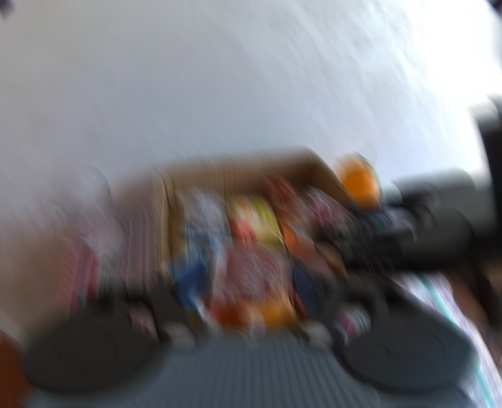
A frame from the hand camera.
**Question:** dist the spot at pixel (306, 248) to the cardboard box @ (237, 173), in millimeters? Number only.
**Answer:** 154

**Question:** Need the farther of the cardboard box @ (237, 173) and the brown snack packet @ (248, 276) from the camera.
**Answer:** cardboard box

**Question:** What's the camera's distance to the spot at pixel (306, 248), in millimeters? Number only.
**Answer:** 294

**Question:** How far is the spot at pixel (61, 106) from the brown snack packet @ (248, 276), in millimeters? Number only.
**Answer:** 327

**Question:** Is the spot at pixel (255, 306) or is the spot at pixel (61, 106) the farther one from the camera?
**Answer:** spot at pixel (61, 106)

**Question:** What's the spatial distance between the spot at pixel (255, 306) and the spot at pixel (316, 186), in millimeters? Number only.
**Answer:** 282

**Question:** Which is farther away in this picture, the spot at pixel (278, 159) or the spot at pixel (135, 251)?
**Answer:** spot at pixel (278, 159)

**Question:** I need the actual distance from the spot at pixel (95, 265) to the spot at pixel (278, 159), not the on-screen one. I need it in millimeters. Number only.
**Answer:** 325

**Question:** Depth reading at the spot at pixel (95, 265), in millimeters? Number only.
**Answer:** 281

